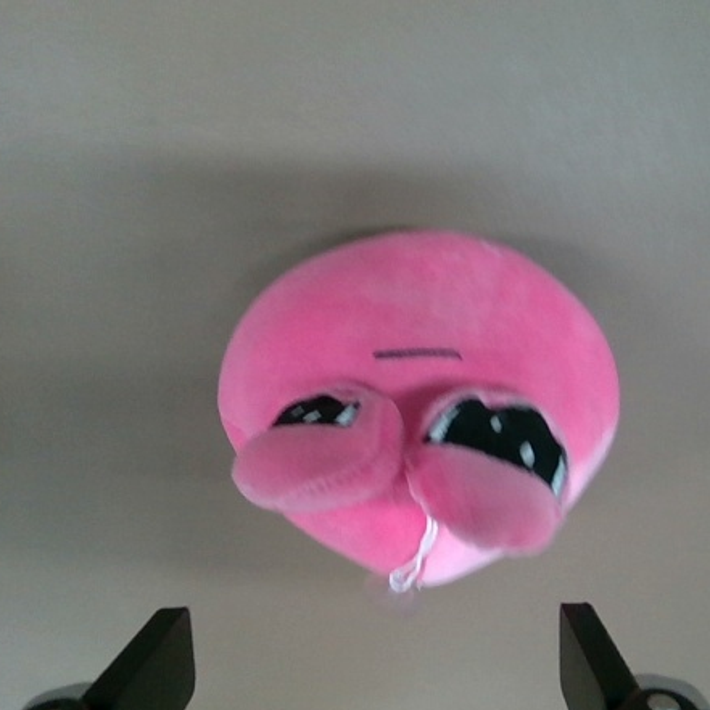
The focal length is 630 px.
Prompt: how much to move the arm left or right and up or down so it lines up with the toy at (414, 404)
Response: To point right at the toy at (414, 404), I need to shift 10 mm to the right and 44 mm up.

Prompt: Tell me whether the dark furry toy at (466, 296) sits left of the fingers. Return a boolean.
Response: I can't tell, because I don't see any dark furry toy.

